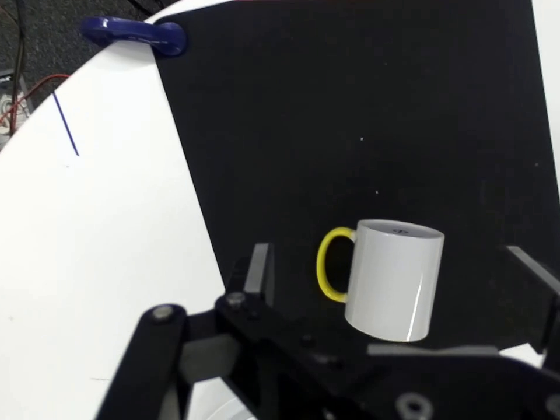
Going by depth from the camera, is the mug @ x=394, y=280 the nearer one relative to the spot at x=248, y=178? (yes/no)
yes
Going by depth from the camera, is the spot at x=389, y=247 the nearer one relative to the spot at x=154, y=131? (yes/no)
yes
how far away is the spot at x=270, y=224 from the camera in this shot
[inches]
16.4 in
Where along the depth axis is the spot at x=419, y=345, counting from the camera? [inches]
17.2 in
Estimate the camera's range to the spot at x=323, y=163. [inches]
16.0 in
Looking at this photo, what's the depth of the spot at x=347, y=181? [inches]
16.1 in
